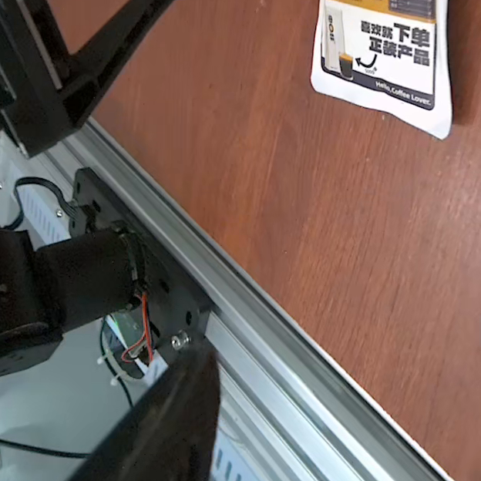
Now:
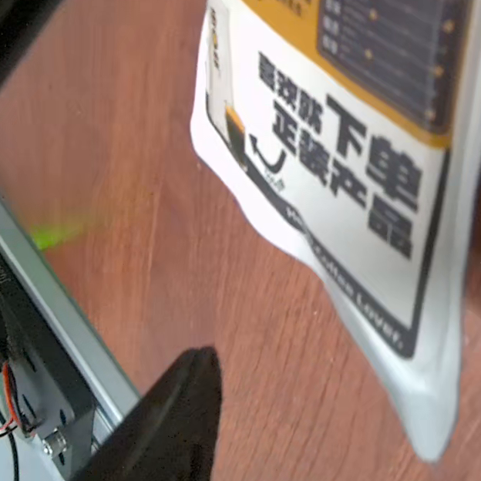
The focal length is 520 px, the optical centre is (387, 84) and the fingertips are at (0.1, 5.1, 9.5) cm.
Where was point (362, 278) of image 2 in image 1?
[412, 86]
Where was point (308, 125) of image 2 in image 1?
[387, 38]
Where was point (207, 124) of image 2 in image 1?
[321, 72]
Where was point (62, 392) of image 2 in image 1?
[192, 296]
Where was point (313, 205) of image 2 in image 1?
[391, 67]
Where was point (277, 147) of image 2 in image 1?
[372, 55]
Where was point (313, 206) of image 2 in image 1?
[391, 68]
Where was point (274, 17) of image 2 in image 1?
[368, 5]
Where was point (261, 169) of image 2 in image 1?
[362, 70]
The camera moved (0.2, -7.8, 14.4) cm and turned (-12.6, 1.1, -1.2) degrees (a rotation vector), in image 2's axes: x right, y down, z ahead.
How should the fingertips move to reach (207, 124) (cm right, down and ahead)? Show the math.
In image 1: (321, 72)
Lens distortion: small
With the camera's turn undone = (321, 72) rotated by (12.6, -1.1, 1.2) degrees = (310, -47)
Disparity in y = -47 − 124 = -171 px
Pixels from centre = -47 − 84 = -131 px
Depth = (focal length × move down − pixels from centre × move ahead) / disparity = (520 × (-7.8) − (-131) × 14.4) / (-171) = (-4056 − (-1886.4)) / (-171) = -2169.6 / (-171) = 12.7 cm
Right of the camera = (x − centre x) × depth / focal length = (207 − 387) × 12.7 / 520 = -4.4 cm
Down from the camera = (y − centre y) × depth / focal length = (124 − 84) × 12.7 / 520 = 1.0 cm
Offset = (right, down, depth) − fingertips = (-4.4, 1.0, 12.7) − (0.1, 5.1, 9.5) = (-4.5, -4.1, 3.2) cm
Between the fingers? no
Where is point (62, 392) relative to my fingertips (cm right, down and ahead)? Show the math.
In image 1: (192, 296)
Lens distortion: small
With the camera's turn undone = (192, 296) rotated by (12.6, -1.1, 1.2) degrees = (190, 169)
Disparity in y = 169 − 392 = -223 px
Pixels from centre = 169 − 84 = 85 px
Depth = (focal length × move down − pixels from centre × move ahead) / disparity = (520 × (-7.8) − 85 × 14.4) / (-223) = (-4056 − 1224) / (-223) = -5280 / (-223) = 23.7 cm
Right of the camera ≈ -14.8 cm
Down from the camera ≈ 13.2 cm
Offset = (right, down, depth) − fingertips = (-14.8, 13.2, 23.7) − (0.1, 5.1, 9.5) = (-14.9, 8.1, 14.2) cm
Between the fingers? no
